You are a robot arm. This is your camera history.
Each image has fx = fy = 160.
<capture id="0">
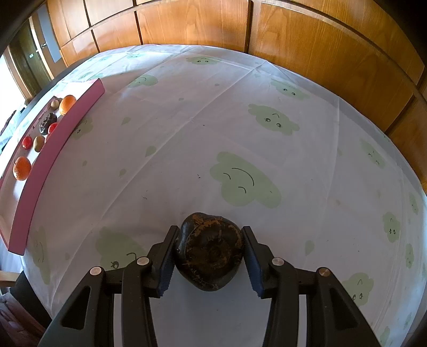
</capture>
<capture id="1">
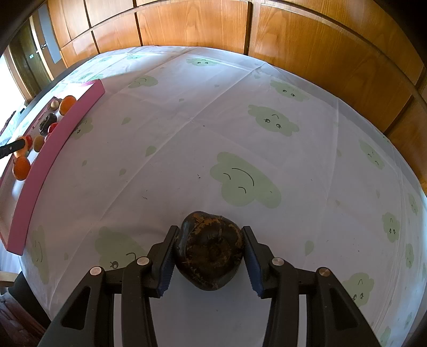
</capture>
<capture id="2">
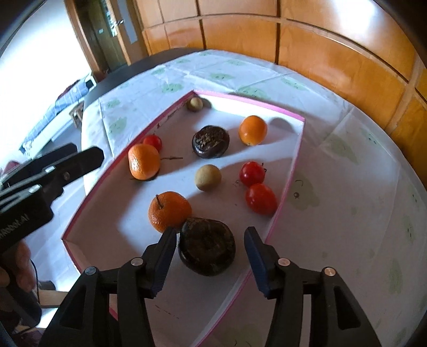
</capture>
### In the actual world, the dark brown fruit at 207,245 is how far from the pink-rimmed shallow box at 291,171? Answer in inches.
4.0

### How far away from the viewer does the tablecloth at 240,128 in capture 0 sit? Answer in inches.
6.6

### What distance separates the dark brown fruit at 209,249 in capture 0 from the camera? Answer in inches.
3.6

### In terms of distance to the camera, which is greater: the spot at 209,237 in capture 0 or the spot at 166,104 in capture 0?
spot at 166,104 in capture 0

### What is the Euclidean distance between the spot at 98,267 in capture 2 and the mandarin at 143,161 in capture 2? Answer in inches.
5.3

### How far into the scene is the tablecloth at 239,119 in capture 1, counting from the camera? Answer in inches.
6.9

